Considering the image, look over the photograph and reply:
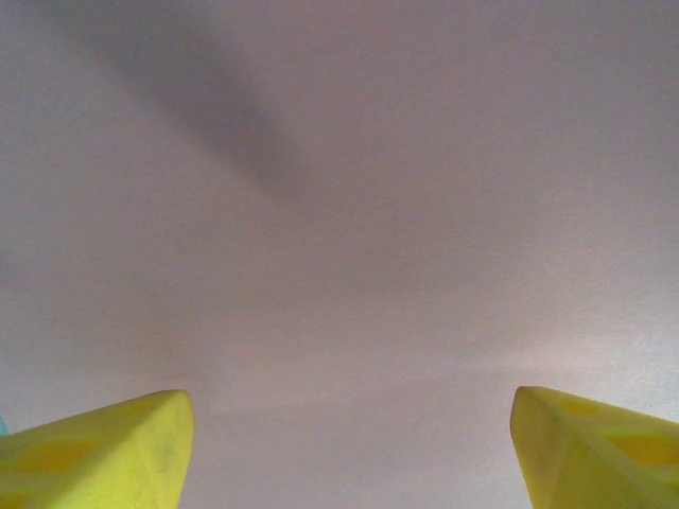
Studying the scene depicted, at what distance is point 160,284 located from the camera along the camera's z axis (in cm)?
9.0

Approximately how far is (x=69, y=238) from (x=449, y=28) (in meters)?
0.083

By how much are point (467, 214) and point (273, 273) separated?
4.3cm

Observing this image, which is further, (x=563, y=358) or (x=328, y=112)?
(x=563, y=358)

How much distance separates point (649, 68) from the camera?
7.5cm

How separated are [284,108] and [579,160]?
5.9cm

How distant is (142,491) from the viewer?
0.238 feet

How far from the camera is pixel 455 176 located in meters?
0.082

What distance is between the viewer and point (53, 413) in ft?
0.350

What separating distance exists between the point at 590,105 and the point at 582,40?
1.2 centimetres

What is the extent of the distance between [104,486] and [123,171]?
5.4 centimetres

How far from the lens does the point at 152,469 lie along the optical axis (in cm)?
7.6

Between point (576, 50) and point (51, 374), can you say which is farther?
point (51, 374)

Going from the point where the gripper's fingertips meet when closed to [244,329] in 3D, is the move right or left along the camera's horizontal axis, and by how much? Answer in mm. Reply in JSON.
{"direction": "left", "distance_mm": 25}

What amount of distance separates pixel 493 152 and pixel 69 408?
11.9cm

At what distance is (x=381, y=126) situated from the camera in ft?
0.254

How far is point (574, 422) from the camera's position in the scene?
7.1 centimetres

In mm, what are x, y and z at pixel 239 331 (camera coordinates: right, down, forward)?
(-25, 18, 97)

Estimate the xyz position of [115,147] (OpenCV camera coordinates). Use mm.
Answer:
(-43, -20, 77)

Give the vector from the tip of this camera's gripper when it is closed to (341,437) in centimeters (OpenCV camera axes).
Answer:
(-0.2, 1.6, 2.3)

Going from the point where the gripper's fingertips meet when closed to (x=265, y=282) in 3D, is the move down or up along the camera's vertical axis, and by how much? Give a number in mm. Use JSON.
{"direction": "up", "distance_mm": 29}

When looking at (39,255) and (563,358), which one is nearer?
(39,255)

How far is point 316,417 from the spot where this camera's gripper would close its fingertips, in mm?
23

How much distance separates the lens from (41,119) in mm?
74

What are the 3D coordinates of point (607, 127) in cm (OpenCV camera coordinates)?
(5.1, -2.5, 7.9)
